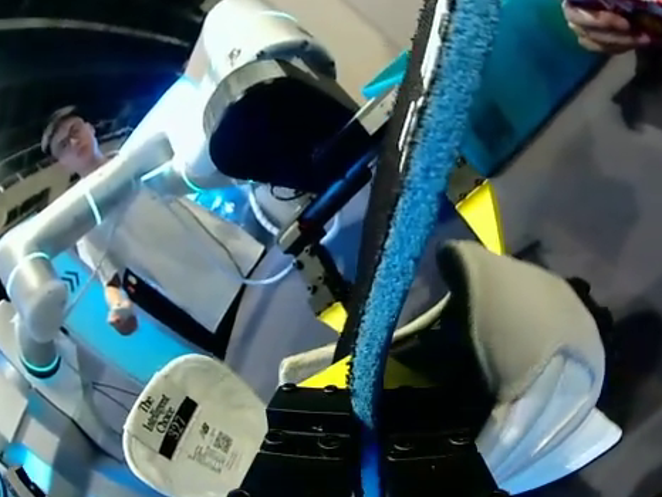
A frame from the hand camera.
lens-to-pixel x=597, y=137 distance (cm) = 18
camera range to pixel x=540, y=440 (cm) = 7
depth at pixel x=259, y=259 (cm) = 103
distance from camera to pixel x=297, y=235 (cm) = 21
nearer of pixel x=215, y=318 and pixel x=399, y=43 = pixel x=215, y=318
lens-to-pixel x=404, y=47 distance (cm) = 163
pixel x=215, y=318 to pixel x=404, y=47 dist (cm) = 193
